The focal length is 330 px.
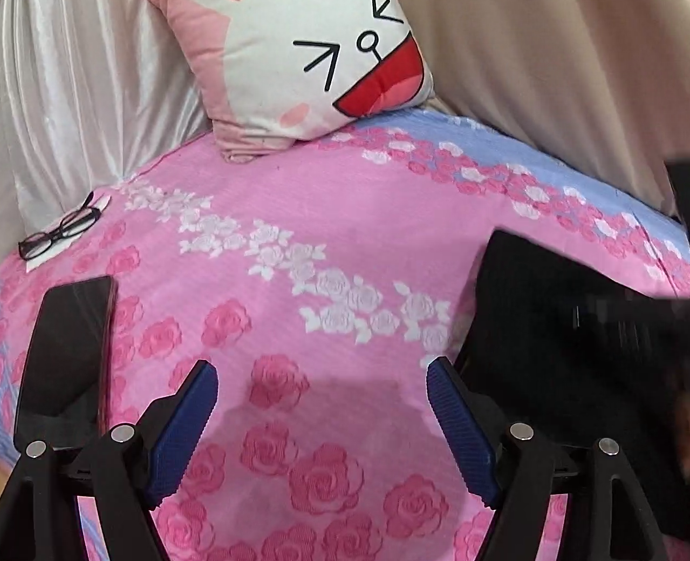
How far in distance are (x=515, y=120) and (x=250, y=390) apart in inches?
20.76

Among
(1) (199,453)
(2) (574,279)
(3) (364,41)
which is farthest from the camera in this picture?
(3) (364,41)

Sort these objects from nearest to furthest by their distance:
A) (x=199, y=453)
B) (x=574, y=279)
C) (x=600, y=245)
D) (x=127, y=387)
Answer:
(x=199, y=453)
(x=127, y=387)
(x=574, y=279)
(x=600, y=245)

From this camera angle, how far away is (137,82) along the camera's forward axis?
0.336 m

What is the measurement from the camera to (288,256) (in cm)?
27.0

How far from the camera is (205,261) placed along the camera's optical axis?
0.863 ft

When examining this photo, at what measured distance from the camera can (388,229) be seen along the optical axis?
0.298 metres

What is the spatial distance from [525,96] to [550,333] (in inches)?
15.35

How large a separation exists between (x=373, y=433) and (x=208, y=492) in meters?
0.096

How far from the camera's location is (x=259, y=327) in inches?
8.62

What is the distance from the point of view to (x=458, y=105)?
49.3 cm

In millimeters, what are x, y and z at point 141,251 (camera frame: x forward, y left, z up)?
(273, 192, 27)

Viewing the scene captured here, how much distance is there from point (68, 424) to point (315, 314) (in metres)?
0.189

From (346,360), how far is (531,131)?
47.5cm

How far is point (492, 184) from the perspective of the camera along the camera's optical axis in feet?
1.207

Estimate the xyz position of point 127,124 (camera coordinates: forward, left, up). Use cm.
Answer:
(35.6, 30.0, 21.8)

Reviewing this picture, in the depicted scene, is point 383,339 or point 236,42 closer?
point 383,339

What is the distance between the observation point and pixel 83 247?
27.8cm

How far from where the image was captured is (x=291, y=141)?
1.364ft

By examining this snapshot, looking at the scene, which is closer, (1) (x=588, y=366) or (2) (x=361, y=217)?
(1) (x=588, y=366)

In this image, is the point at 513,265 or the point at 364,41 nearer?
the point at 513,265

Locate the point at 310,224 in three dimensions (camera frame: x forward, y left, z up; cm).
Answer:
(30.0, 3.1, 5.1)

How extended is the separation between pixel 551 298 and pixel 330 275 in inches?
6.83
